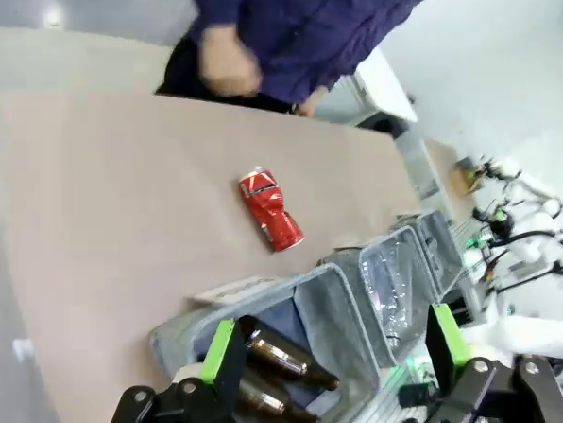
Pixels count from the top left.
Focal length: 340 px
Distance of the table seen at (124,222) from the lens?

14.7 in

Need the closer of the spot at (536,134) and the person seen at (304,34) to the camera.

the person seen at (304,34)

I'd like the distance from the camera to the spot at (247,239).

19.9 in

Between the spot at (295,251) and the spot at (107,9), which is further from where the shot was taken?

the spot at (107,9)

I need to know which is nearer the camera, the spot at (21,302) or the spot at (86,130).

the spot at (21,302)

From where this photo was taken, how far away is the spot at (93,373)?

11.2 in

